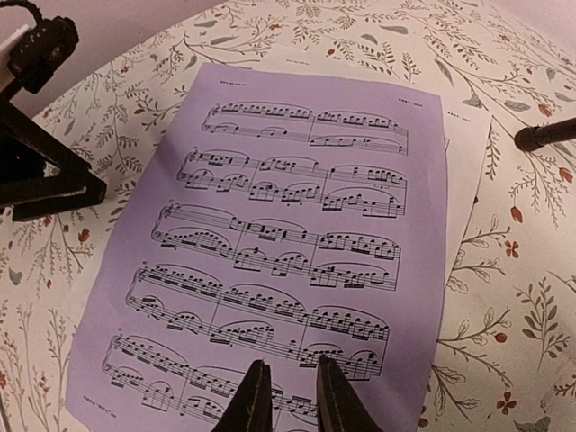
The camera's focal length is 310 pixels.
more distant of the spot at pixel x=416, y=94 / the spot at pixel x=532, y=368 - The spot at pixel x=416, y=94.
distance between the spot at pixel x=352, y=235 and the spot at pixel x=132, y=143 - 20 cm.
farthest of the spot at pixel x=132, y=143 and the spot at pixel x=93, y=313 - The spot at pixel x=132, y=143.
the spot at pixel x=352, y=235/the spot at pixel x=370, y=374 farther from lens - The spot at pixel x=352, y=235.
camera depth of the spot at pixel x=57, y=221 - 21 cm.
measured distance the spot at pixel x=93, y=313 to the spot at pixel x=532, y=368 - 27 cm.
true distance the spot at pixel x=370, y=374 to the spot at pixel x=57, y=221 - 26 cm.
